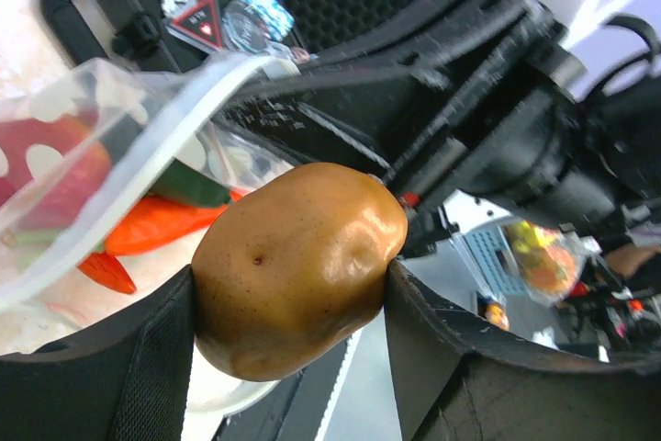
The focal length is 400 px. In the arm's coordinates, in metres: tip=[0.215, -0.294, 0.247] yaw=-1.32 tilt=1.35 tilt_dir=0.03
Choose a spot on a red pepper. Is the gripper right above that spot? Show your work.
Red pepper: at (160, 220)
Spot straight below the gripper: (294, 272)
Error right in the image ≈ 0.007 m, after correcting for the viewing angle (in raw pixels, the point is left of the landing spot)
Error up in the image ≈ 0.064 m
Image right, in the arm's axes = (cos(yaw), sin(yaw)) = (cos(-1.32), sin(-1.32)) = (0.248, -0.969)
Image up, in the arm's axes = (-sin(yaw), cos(yaw)) = (0.969, 0.248)
Move = error right * image right + error up * image up = 0.007 * (0.248, -0.969) + 0.064 * (0.969, 0.248) = (0.064, 0.009) m
Target = tip + move = (0.215, -0.294) + (0.064, 0.009) = (0.279, -0.285) m
Length of the move = sqrt(0.064^2 + 0.009^2) = 0.065 m
Lined up (within 0.02 m)? 0.065 >= 0.02, so no
